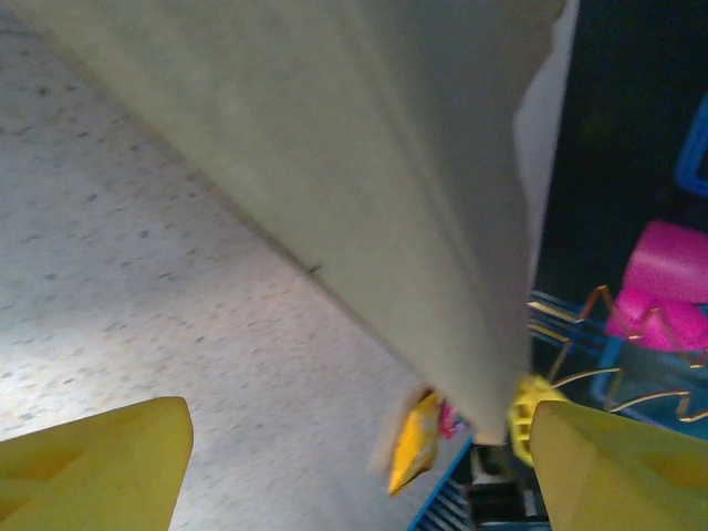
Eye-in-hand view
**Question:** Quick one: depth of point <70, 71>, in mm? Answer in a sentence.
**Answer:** Point <70, 71> sits about 153 mm away.

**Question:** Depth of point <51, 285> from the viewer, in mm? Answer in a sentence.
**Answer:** The depth is 173 mm.

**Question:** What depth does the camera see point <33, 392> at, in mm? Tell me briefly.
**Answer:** Approximately 183 mm.

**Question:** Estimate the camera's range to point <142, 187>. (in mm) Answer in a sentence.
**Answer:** The depth is 187 mm.

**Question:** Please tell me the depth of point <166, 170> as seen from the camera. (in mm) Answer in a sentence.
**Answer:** It's about 192 mm away.

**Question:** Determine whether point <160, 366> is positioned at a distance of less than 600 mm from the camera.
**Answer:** yes

